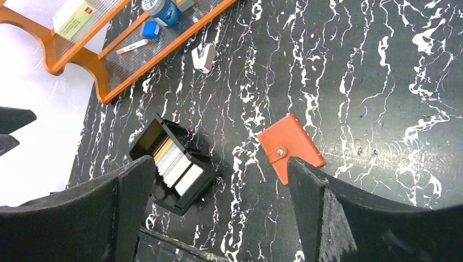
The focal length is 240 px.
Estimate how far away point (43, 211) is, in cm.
6.2
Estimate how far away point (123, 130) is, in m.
0.656
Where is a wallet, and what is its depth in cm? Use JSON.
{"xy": [285, 140], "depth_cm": 41.6}
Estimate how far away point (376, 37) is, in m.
0.396
